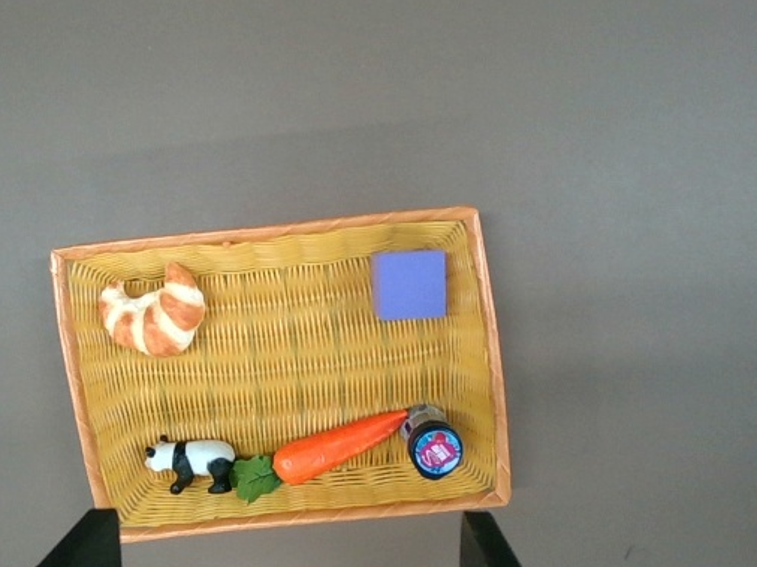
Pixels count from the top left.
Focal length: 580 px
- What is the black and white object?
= A toy panda
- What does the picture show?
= A woven basket on a grey surface holds a toy panda, a carrot, a croissant, a blue-purple block and a small jar with a dark lid.
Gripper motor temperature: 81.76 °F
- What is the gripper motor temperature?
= The gripper motor temperature is 81.76 °F.
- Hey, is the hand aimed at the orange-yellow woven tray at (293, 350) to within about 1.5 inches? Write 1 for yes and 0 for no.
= 1
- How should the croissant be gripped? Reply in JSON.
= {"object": "croissant", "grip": "across the thick middle", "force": "gentle", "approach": "from above"}
